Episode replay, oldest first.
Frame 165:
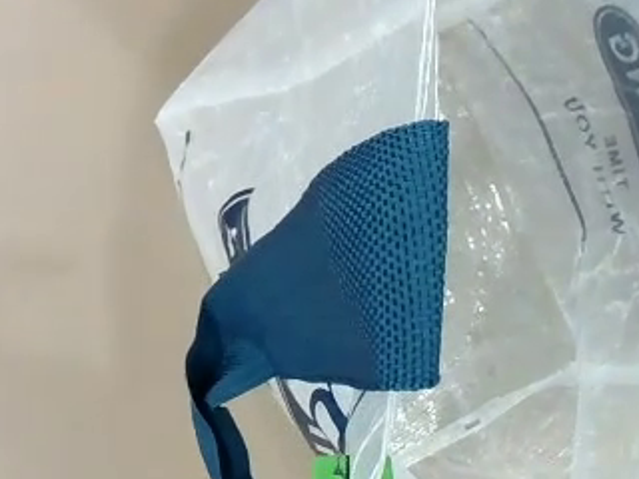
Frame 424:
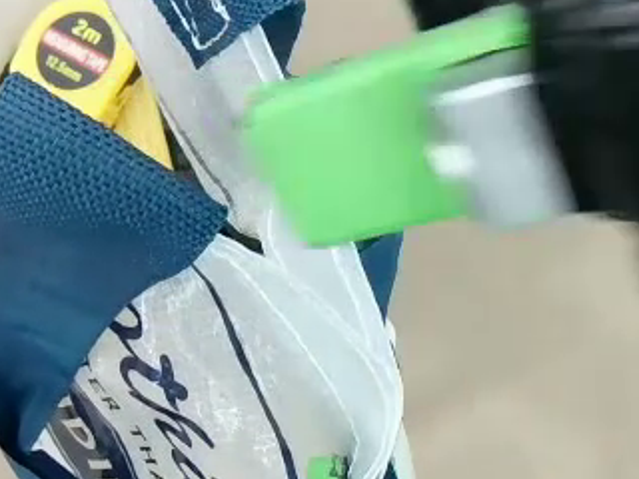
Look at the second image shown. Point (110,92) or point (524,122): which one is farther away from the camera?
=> point (110,92)
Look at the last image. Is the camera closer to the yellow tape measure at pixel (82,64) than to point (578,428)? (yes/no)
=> yes
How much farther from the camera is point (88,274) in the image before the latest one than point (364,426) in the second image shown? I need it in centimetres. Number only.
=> 23.2
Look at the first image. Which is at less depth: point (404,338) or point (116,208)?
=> point (404,338)
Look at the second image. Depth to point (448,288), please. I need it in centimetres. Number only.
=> 42.5
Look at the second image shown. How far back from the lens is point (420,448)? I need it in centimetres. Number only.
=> 42.0
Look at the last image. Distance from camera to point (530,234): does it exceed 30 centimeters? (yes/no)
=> yes
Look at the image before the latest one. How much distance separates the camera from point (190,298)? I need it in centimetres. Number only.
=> 37.8
